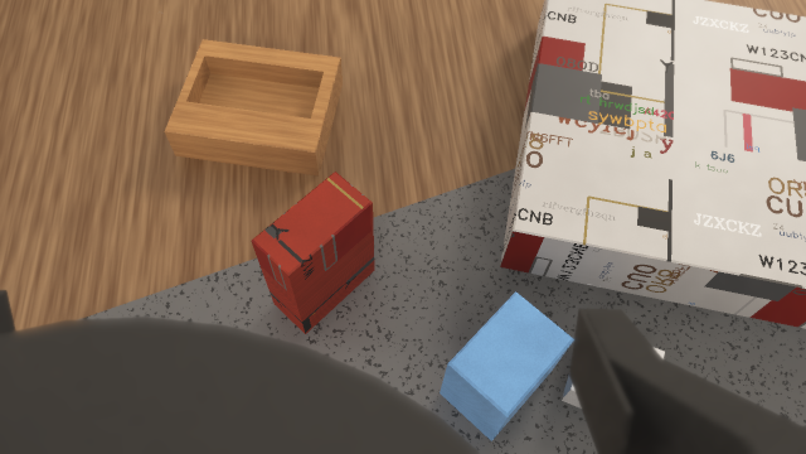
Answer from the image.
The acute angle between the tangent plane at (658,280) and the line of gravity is 0°.
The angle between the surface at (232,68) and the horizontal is 90°.
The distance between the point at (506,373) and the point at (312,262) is 10 centimetres.
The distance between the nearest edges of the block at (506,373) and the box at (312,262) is 7 centimetres.
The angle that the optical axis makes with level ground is 60°.
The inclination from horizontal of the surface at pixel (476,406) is 90°.
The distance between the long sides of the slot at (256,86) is 4 centimetres.
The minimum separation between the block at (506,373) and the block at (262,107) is 14 centimetres.
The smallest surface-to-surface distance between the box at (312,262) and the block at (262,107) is 5 centimetres.
